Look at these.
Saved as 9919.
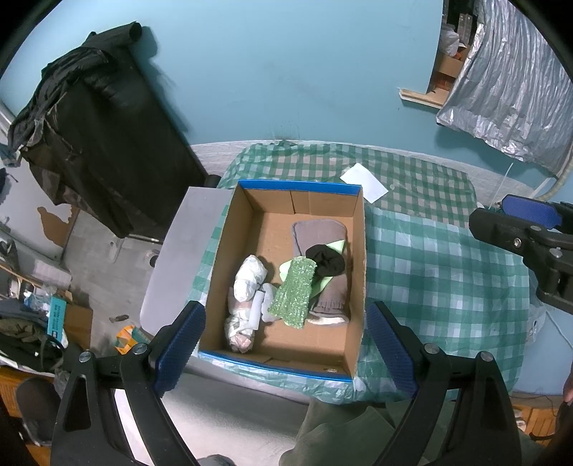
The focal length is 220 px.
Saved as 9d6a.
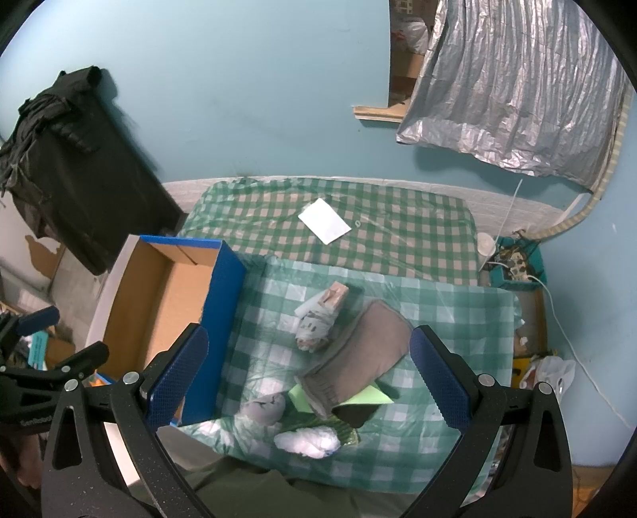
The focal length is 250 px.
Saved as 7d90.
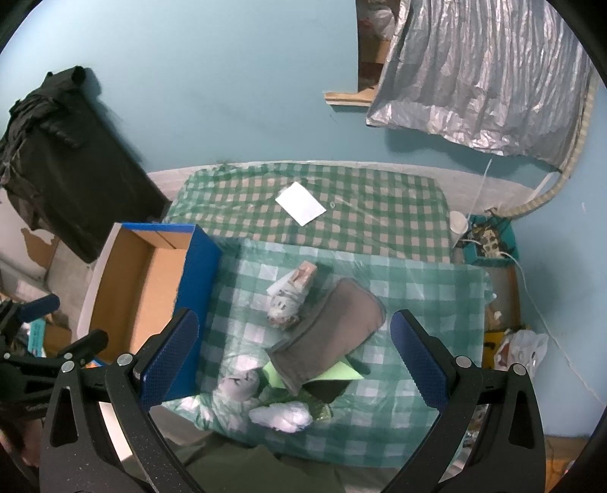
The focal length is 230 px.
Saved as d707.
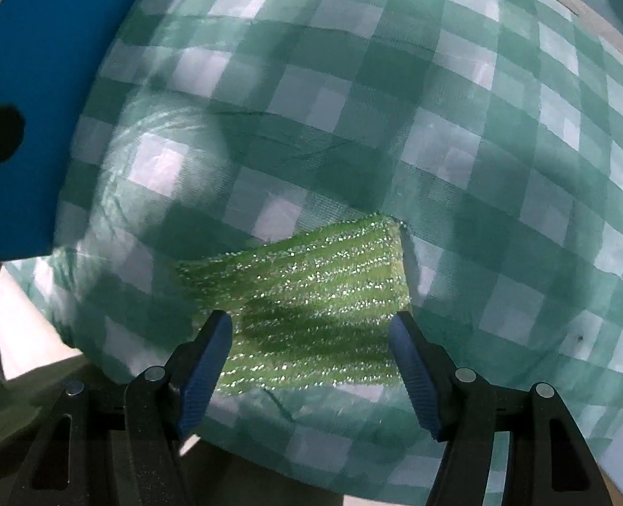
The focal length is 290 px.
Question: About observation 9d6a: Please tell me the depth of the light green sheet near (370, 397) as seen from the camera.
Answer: ~30.5 cm

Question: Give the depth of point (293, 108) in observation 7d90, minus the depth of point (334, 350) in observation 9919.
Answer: 35.0 cm

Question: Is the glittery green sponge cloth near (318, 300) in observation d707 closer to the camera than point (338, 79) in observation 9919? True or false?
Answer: true

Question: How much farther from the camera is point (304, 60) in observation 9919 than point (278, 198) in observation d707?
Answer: 41.5 cm

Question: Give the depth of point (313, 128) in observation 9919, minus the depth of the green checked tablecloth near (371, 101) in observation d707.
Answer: 72.6 cm

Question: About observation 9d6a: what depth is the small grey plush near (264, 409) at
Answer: ~31.1 cm

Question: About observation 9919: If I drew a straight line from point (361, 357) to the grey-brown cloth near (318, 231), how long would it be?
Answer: ~24.8 cm

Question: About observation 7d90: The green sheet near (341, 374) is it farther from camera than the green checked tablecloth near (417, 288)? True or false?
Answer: false

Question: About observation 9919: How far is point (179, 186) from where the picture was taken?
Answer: ~102.0 cm

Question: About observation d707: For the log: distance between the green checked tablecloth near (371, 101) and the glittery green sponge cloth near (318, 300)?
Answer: ~9.7 cm

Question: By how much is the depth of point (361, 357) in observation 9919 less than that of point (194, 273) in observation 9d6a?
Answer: 15.6 cm

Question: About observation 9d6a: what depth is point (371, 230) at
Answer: ~86.2 cm

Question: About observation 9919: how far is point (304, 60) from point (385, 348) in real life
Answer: ~80.6 cm

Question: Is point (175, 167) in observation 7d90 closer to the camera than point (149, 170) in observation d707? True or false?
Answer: false

